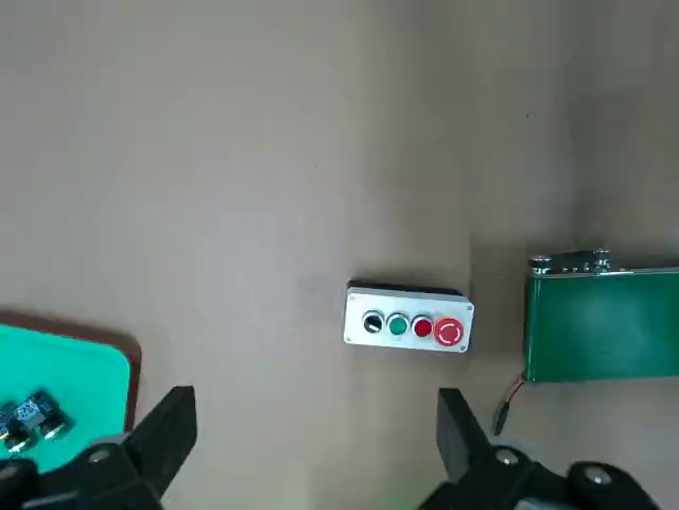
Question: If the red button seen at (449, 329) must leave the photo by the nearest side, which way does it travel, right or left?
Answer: right

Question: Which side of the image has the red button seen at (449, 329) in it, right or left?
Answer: right

